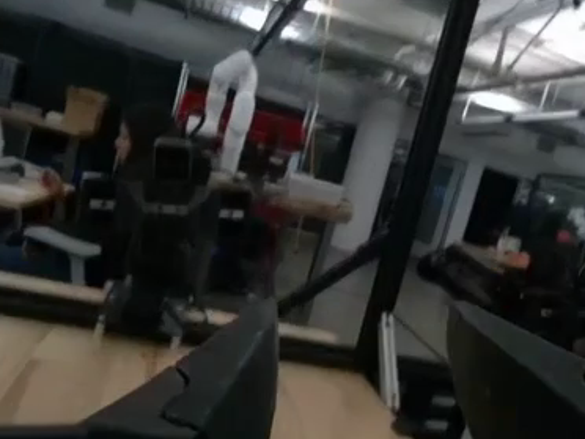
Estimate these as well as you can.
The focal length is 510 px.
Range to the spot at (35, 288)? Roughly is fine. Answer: Approximately 816 millimetres.
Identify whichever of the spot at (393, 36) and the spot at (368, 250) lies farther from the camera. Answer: The spot at (393, 36).
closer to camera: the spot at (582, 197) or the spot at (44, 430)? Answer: The spot at (44, 430).
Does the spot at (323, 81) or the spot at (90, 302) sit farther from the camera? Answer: The spot at (323, 81).
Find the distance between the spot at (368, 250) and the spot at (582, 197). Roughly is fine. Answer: Approximately 4769 millimetres.
